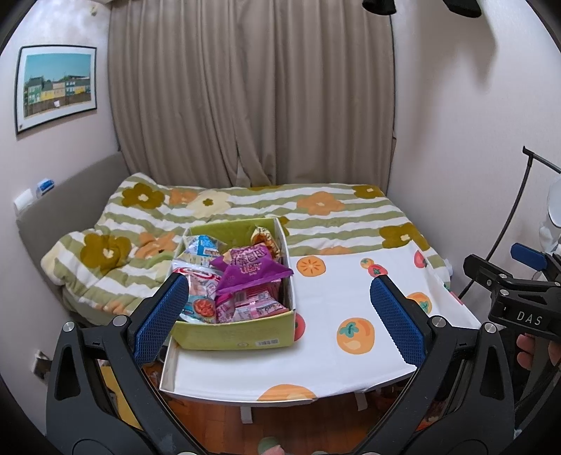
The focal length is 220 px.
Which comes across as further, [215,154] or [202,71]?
[215,154]

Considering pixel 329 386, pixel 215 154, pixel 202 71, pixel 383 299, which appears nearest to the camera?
pixel 383 299

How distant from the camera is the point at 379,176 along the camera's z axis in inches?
61.76

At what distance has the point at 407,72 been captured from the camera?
1038 mm

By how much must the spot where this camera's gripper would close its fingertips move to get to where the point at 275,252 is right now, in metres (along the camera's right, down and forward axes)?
(-0.012, 0.054, 0.383)

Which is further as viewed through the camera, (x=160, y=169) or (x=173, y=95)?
(x=160, y=169)

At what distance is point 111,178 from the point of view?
116.6cm

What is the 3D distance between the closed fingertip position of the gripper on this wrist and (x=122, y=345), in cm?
9.8

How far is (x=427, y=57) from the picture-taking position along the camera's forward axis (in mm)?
797

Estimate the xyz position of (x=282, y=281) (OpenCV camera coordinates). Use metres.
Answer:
(0.003, 0.138, 0.434)

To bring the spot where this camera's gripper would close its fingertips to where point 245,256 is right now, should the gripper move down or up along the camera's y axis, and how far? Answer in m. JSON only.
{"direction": "down", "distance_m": 0.039}

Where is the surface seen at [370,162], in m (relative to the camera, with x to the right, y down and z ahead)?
(0.693, -0.407, 1.549)

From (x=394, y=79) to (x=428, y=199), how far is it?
36.45 inches

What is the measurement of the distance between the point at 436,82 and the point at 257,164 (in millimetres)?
1311

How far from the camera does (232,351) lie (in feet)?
1.20

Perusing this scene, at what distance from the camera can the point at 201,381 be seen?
11.74 inches

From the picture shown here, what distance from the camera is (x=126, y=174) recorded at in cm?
134.7

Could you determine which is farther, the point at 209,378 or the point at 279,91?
the point at 279,91

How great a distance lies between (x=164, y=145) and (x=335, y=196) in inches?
51.93

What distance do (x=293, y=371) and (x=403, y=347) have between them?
35.1cm

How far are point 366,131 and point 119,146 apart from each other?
1954mm

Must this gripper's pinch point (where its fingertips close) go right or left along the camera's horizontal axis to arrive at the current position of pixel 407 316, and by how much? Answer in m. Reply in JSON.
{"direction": "right", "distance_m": 0.055}

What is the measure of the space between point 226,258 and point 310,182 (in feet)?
4.30

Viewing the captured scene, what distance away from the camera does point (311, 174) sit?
1601 millimetres

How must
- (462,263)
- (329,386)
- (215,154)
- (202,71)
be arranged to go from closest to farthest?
(329,386) < (462,263) < (202,71) < (215,154)

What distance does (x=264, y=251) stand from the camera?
0.39 meters

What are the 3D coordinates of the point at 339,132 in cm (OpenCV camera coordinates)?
(43.4, -60.6, 147.1)
